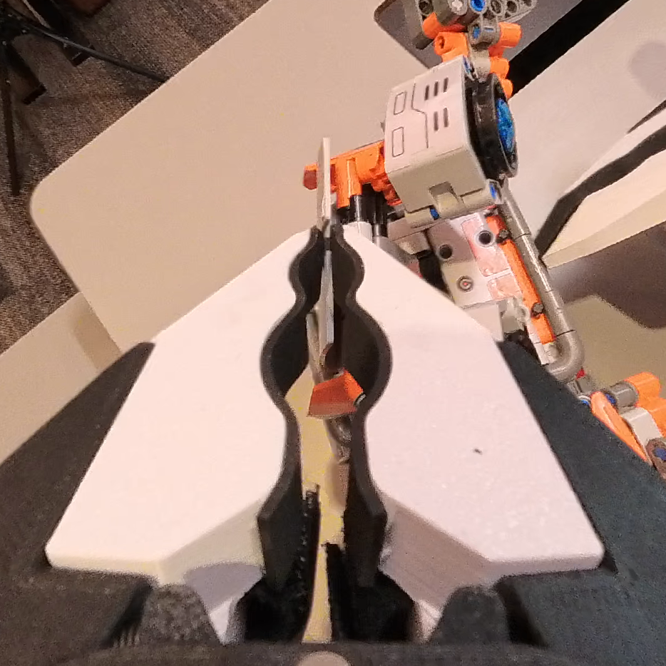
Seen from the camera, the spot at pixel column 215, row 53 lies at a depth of 16 inches.
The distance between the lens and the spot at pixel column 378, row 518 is 3 inches.
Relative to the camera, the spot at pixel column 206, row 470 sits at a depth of 3 inches.
